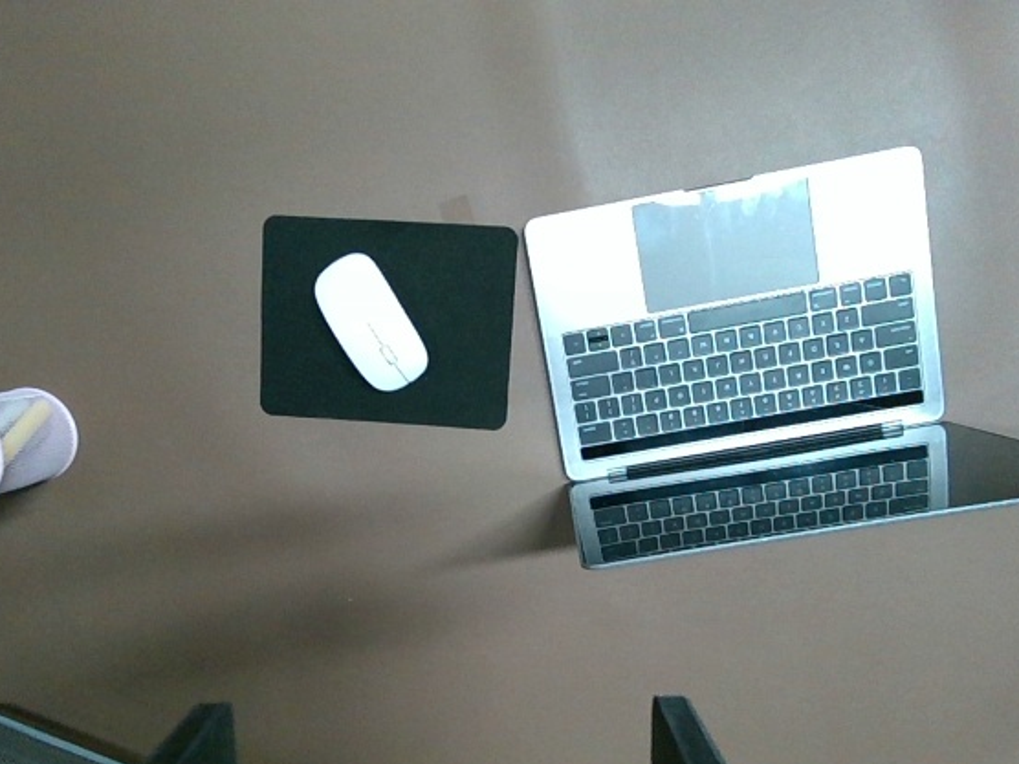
If this photo were printed on thin paper and viewed from the printed side, on which side would the laptop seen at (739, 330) be: left or right?
Answer:
right
After a pan to centre the laptop that stops halfway, on which side of centre does the laptop remain, left or right?
Answer:
right
